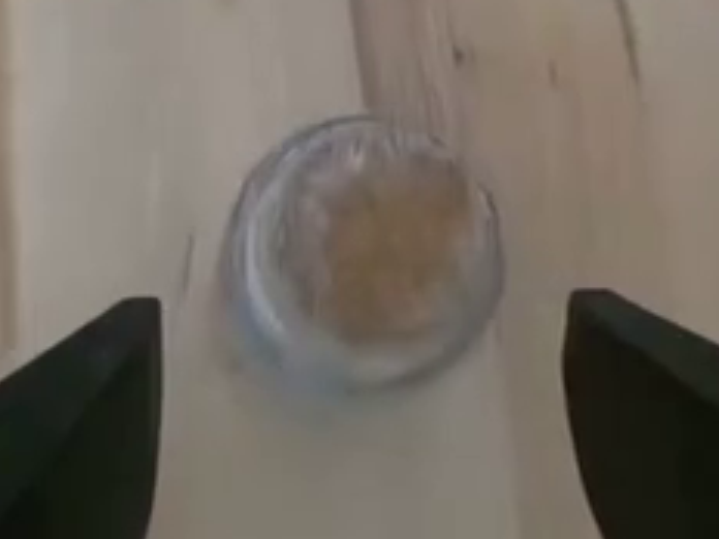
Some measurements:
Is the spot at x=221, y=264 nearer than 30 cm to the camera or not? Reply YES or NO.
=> YES.
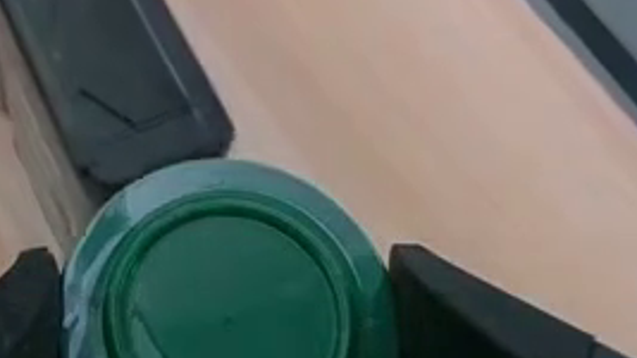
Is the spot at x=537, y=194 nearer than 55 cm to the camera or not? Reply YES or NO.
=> YES.
